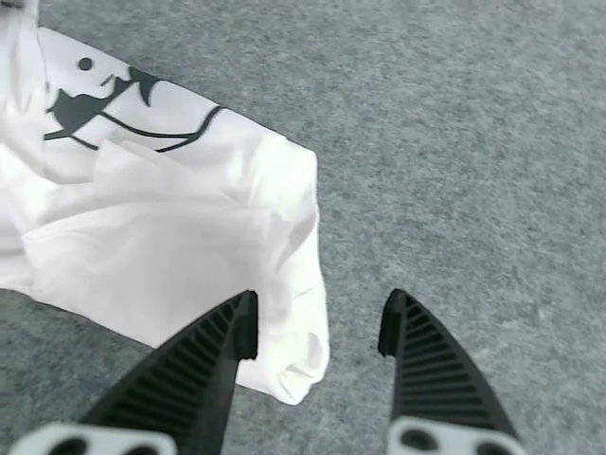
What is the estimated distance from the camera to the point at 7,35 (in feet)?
0.80

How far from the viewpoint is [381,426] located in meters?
0.20

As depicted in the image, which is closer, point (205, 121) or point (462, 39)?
point (205, 121)

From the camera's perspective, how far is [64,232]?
0.18m

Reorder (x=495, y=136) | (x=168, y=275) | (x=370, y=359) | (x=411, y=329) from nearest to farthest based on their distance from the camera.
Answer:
(x=411, y=329) → (x=168, y=275) → (x=370, y=359) → (x=495, y=136)

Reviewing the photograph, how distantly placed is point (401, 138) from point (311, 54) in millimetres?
76

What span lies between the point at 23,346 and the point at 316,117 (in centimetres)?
19.0

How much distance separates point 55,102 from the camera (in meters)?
0.23

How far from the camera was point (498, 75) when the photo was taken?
0.25 m

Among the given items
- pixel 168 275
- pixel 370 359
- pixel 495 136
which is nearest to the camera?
pixel 168 275

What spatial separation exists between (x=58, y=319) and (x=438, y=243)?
193 millimetres

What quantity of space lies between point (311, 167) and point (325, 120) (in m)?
0.04

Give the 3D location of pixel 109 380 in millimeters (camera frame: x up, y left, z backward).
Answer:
(-72, 94, -201)

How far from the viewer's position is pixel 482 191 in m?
0.23

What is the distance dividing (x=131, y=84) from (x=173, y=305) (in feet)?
0.44

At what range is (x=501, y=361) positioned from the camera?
0.20 meters

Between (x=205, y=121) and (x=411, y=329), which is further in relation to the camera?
(x=205, y=121)

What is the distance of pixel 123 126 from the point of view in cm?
22.6

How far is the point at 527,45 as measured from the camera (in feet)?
0.85

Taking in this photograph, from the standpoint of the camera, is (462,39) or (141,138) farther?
(462,39)

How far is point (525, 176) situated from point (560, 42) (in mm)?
97

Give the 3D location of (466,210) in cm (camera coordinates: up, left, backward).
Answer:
(0.9, -8.3, -22.7)

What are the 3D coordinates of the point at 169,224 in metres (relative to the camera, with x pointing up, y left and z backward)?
(0.001, 0.059, -0.180)
